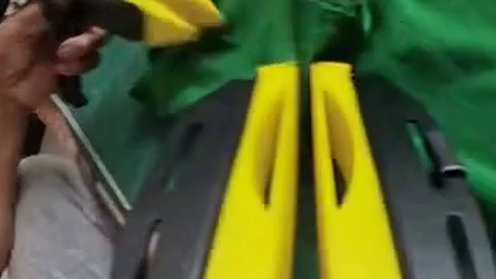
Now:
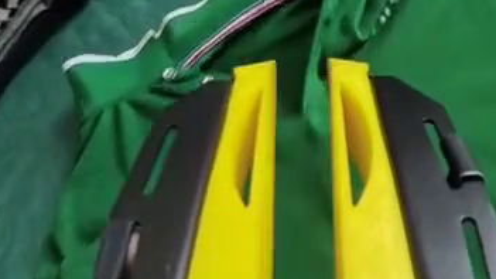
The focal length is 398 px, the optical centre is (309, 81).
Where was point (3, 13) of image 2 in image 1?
out of view
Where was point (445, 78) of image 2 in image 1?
out of view
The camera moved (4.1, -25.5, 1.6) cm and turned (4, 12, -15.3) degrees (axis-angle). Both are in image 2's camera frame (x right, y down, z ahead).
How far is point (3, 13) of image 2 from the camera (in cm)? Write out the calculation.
Match in image 1: out of view, so can't triangulate
Estimated depth ≈ 54.1 cm
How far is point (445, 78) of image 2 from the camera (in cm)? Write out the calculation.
Match in image 1: out of view, so can't triangulate
Estimated depth ≈ 34.8 cm
